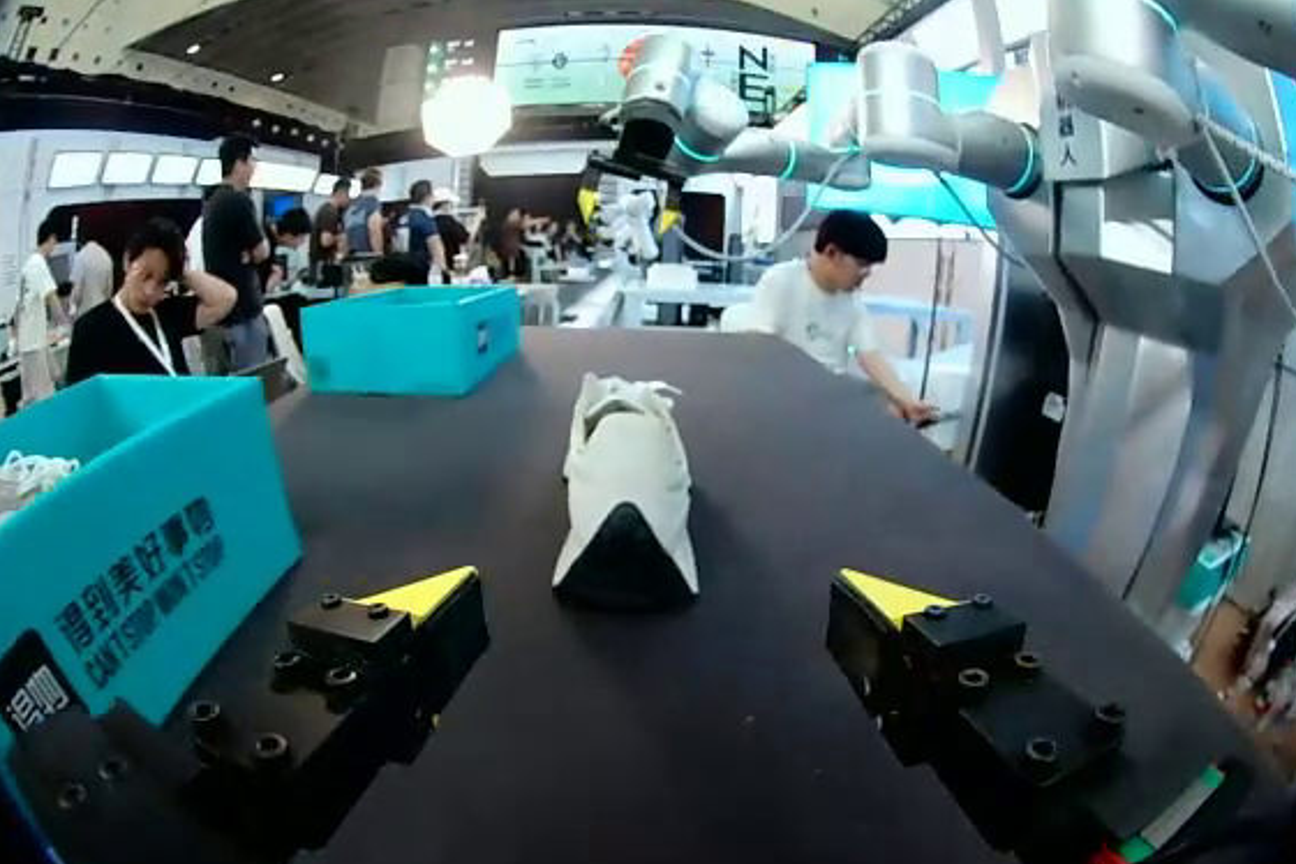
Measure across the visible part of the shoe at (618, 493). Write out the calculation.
Physical span ≈ 7.0 cm
Endpoints: (569, 489), (686, 500)
Span in the image = sqrt((686 - 569)^2 + (500 - 489)^2) = 118 px
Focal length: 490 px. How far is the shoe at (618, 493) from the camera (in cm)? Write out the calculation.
Depth = focal length * physical span / span in the image = 490 * 7.0 / 118 = 29.1 cm
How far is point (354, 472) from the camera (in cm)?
42.6
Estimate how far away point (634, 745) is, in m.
0.186
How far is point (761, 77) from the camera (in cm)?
557.5
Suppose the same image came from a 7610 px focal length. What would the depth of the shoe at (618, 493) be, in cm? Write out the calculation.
Depth = focal length * physical span / span in the image = 7610 * 7.0 / 118 = 451.4 cm
